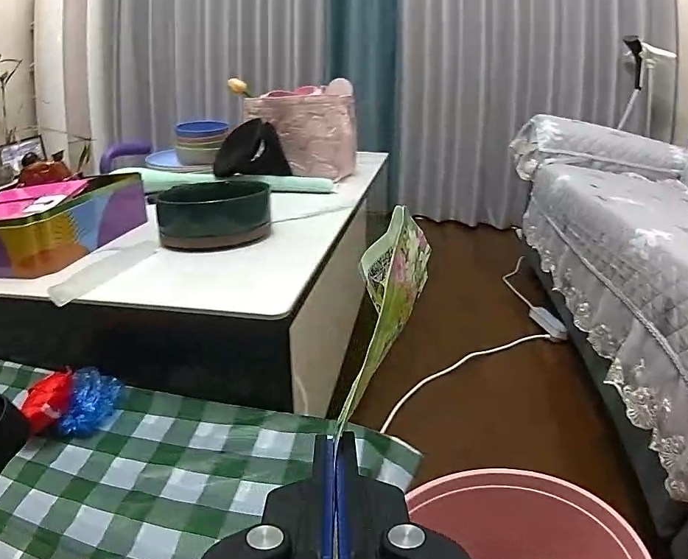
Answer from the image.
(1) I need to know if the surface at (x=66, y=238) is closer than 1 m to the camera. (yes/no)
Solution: yes
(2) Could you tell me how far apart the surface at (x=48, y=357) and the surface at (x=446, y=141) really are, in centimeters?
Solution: Estimated: 197.8 cm.
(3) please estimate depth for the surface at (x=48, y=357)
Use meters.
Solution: 0.421 m or so.
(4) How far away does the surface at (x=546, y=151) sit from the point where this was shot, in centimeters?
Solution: It's roughly 146.2 cm from the lens.
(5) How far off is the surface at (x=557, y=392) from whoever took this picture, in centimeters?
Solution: The surface at (x=557, y=392) sits about 92.2 cm away.
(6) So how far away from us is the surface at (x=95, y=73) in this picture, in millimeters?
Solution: About 1803 mm from the camera.
